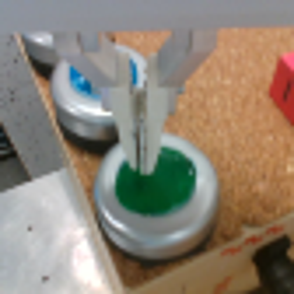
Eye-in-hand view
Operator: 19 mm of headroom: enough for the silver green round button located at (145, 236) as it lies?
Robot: no
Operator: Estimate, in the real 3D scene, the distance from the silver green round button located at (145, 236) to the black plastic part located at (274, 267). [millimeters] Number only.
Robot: 129
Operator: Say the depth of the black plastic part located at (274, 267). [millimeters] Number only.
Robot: 261
